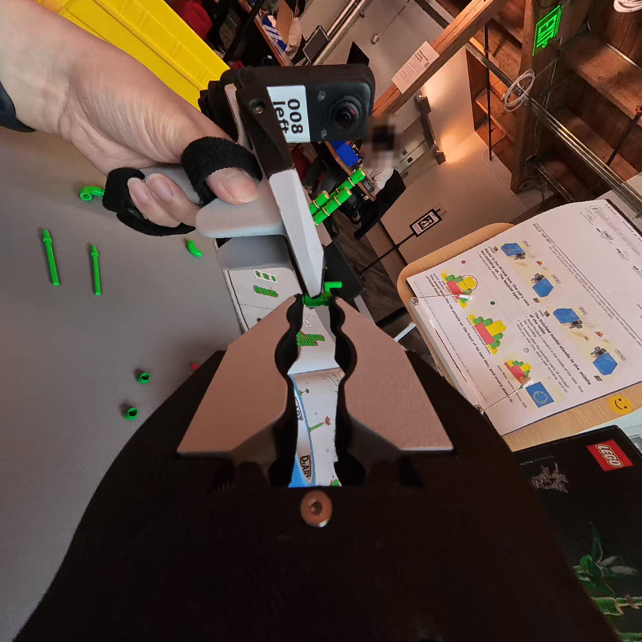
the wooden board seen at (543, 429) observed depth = 38.5 centimetres
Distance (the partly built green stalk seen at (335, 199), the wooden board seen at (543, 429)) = 46.6 centimetres
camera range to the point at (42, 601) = 4.3 centimetres
